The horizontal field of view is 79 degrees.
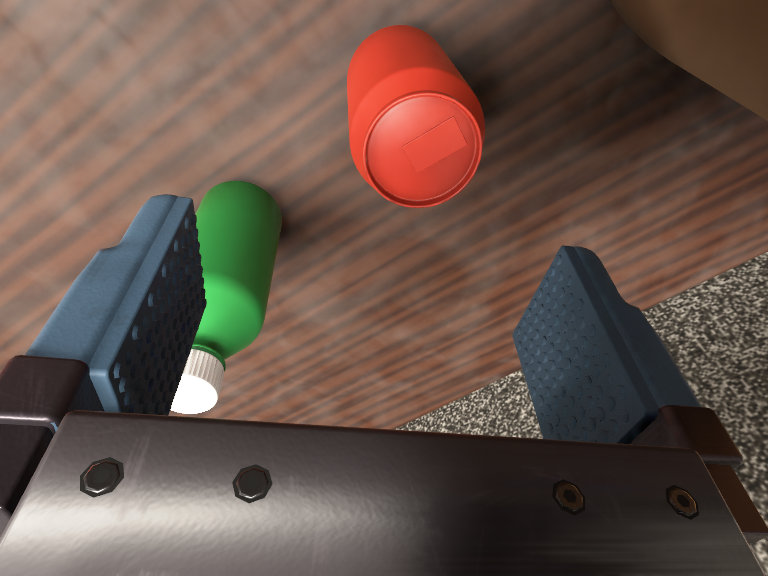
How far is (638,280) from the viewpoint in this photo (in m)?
0.400

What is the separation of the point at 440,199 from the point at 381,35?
0.101 m

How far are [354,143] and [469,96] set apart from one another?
5.1 centimetres

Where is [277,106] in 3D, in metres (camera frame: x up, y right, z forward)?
(0.112, -0.066, 0.286)

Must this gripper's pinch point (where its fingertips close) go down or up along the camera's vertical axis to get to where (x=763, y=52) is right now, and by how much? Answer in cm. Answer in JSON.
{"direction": "up", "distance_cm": 7.2}

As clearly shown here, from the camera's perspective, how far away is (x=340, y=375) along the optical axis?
17.72 inches

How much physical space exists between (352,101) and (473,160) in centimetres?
6.2

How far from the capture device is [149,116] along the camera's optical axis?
28.4 centimetres

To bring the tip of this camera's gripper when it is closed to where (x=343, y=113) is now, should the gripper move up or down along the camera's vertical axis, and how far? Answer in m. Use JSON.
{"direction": "up", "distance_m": 0.106}

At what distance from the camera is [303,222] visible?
0.339 metres

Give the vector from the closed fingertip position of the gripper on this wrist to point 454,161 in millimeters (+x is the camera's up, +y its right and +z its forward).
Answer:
(51, 32, 66)

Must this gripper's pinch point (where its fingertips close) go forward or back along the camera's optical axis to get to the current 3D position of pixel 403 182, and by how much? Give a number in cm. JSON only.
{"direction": "forward", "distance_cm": 7.1}

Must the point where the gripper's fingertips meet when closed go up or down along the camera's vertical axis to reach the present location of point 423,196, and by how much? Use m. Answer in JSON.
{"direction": "up", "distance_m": 0.037}

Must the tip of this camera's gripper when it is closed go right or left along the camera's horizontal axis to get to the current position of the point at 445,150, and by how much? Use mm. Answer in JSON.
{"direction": "right", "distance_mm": 28}

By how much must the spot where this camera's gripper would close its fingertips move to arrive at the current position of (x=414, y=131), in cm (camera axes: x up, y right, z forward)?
(6.0, 1.5, 5.7)

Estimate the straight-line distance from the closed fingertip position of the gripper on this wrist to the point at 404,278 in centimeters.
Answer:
24.9

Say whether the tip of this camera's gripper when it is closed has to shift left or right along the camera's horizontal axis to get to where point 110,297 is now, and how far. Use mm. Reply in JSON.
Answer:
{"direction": "left", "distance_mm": 47}

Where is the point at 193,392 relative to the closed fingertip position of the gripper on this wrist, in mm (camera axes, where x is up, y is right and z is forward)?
(-50, -83, 76)

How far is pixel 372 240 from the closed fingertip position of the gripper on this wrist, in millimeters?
225

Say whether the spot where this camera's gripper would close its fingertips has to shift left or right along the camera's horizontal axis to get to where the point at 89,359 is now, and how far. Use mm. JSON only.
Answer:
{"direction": "left", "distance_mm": 45}
